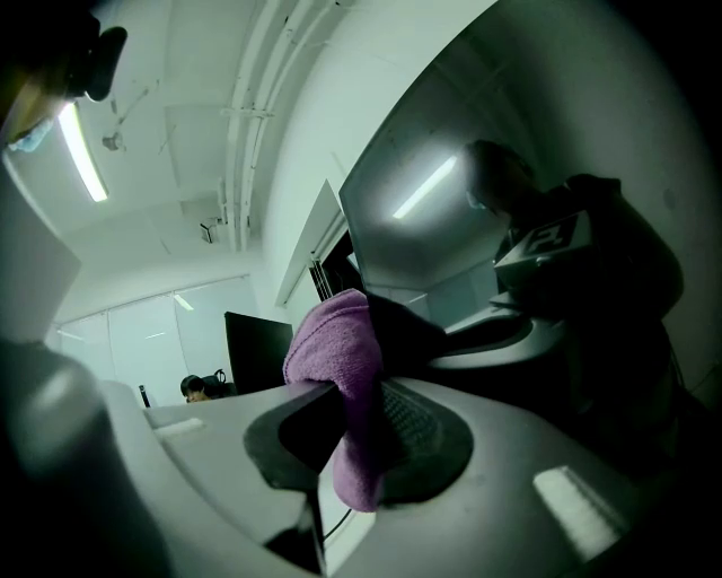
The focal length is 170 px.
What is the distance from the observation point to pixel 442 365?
9.2 centimetres

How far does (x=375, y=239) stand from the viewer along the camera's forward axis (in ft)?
0.371

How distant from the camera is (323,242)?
1.296 m

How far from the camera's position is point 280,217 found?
1.546 m

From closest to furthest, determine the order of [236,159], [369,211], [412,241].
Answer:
[412,241]
[369,211]
[236,159]

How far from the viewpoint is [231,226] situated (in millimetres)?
1967

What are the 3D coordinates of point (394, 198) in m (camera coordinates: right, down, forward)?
(0.021, -0.054, 0.096)

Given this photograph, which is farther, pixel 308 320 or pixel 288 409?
pixel 308 320

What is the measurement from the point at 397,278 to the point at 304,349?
0.074 metres

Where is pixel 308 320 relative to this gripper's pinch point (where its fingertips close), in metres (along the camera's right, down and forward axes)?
(-0.030, -0.030, 0.012)

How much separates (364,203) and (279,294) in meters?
2.274

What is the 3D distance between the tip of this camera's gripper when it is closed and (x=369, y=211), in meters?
0.108

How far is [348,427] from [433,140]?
0.577ft

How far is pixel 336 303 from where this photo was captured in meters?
0.125

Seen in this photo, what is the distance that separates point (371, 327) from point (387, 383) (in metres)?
0.039

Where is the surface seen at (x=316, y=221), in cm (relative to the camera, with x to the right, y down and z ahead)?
(-28.9, -43.7, 108.2)

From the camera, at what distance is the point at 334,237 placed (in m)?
1.201

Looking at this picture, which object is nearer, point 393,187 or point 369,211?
point 393,187

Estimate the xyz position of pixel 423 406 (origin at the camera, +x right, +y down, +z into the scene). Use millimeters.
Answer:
(28, 53, 64)

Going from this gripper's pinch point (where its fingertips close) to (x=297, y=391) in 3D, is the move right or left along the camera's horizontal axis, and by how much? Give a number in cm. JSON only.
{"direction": "left", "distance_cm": 2.6}

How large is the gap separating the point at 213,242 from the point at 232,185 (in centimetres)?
144.5

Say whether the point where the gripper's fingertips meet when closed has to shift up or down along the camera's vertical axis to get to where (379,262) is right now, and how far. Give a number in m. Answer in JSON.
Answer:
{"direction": "up", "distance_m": 0.069}

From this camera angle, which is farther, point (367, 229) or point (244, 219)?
point (244, 219)

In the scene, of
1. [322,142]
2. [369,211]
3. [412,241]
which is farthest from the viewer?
[322,142]

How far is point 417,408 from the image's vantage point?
0.215 ft

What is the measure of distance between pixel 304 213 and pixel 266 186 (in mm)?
1356

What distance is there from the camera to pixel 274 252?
1.905m
